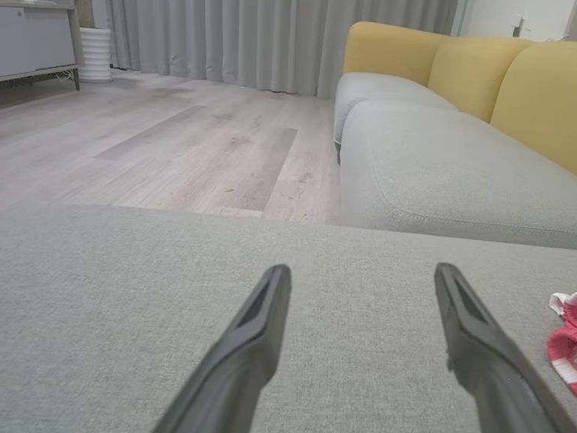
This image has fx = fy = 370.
Range to the spot at pixel (294, 211)?
=> The spot at pixel (294, 211) has a depth from the camera of 4.2 ft.
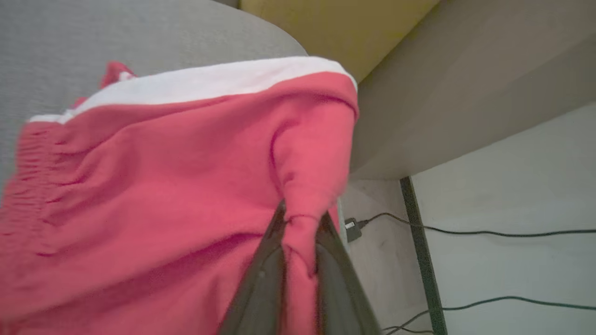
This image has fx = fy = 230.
Range to the spot at pixel (276, 46)?
=> The spot at pixel (276, 46) has a depth from the camera of 1.0 ft.
